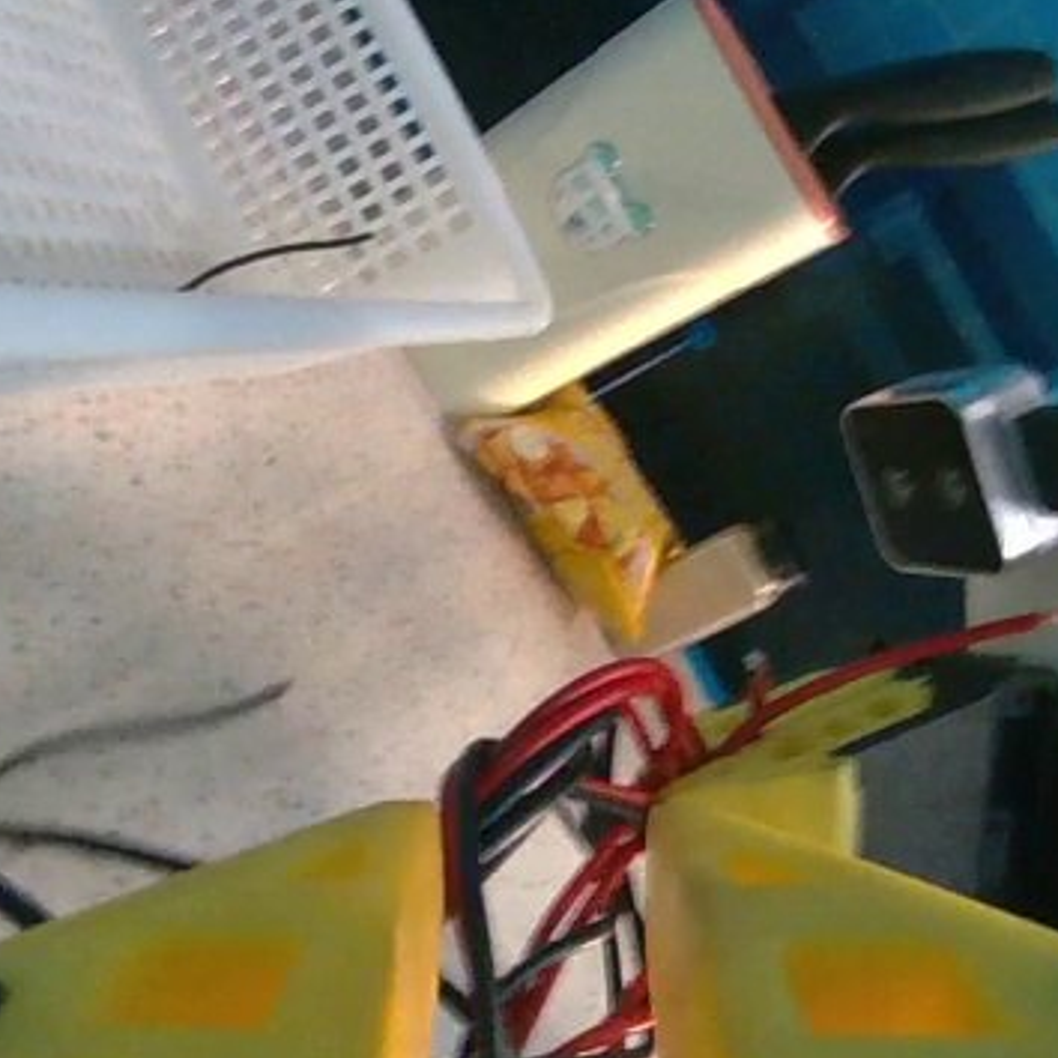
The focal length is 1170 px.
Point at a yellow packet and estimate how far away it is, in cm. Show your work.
Location: (563, 464)
Edge pixels: (522, 412), (651, 588)
Size in the image = sqrt((651 - 522)^2 + (588 - 412)^2) = 218 px
Physical size: about 10.7 cm
Depth = focal length * physical size / size in the image = 1170 * 10.7 / 218 = 57.4 cm
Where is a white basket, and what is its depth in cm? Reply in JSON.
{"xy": [156, 70], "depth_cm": 45.6}
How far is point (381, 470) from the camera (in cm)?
48.9
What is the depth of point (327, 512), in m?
0.438
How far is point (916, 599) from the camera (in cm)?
70.8
